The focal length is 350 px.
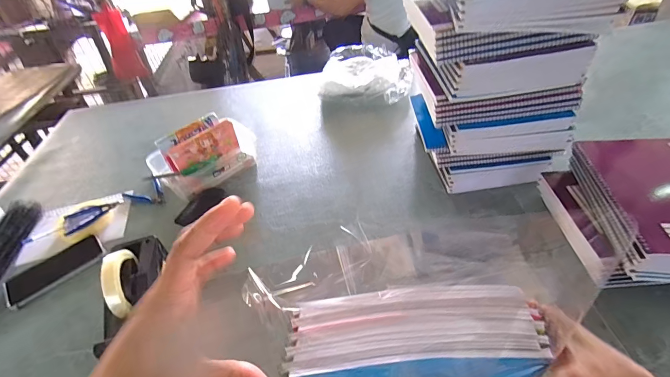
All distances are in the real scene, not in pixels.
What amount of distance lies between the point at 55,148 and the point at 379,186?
39.82 inches

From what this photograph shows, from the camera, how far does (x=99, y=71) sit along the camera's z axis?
2228mm

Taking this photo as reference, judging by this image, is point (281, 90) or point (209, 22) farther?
point (209, 22)

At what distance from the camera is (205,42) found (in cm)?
208.0

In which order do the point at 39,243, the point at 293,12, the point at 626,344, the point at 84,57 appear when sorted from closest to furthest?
1. the point at 626,344
2. the point at 39,243
3. the point at 293,12
4. the point at 84,57

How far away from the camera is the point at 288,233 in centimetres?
70.7

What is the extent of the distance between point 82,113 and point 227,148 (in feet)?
2.535

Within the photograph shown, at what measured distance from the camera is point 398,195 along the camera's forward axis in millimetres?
742

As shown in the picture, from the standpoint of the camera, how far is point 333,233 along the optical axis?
2.240 ft

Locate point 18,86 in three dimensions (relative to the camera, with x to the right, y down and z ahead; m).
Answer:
(-1.801, -0.579, 1.997)

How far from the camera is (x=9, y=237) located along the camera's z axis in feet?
2.462

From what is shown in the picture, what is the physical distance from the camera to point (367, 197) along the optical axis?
2.463ft

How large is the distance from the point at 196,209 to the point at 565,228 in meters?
0.719

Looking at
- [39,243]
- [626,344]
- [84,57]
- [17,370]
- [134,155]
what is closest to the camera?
[626,344]

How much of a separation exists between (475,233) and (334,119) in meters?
0.512

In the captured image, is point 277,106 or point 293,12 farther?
point 293,12

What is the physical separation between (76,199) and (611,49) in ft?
5.020

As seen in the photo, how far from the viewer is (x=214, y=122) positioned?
837 mm

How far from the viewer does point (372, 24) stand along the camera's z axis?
5.444 ft

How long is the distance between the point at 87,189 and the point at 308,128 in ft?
1.908

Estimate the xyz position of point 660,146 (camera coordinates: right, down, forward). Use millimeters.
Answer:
(559, -72, 602)

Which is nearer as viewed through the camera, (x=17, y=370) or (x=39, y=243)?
(x=17, y=370)

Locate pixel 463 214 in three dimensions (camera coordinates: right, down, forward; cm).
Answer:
(25.5, 5.2, 69.5)
